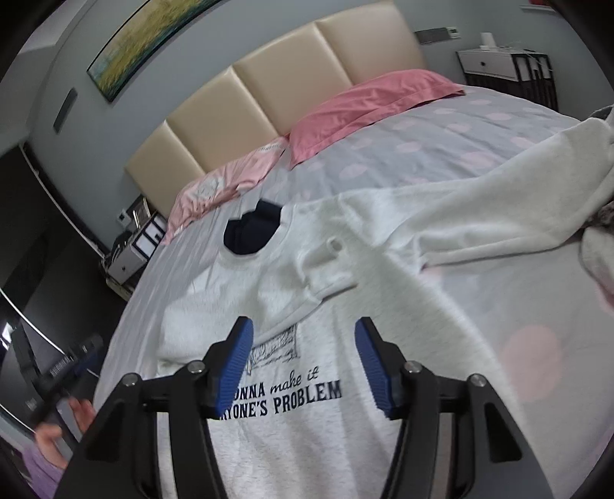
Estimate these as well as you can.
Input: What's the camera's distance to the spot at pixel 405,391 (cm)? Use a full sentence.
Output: From the viewpoint of this photo, the spot at pixel 405,391 is 6.5 centimeters away.
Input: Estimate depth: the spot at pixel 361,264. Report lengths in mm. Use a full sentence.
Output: The camera is separated from the spot at pixel 361,264 by 313 millimeters.
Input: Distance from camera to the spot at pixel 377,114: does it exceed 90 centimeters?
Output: no
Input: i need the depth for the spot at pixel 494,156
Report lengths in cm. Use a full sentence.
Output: The depth of the spot at pixel 494,156 is 29.7 centimeters.
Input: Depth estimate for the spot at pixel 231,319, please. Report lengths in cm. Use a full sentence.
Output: Relative to the camera, the spot at pixel 231,319 sits at a depth of 37.6 centimeters.
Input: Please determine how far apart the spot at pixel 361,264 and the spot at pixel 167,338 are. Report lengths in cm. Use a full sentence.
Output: distance from the spot at pixel 361,264 to the spot at pixel 167,338 is roughly 35.6 centimeters
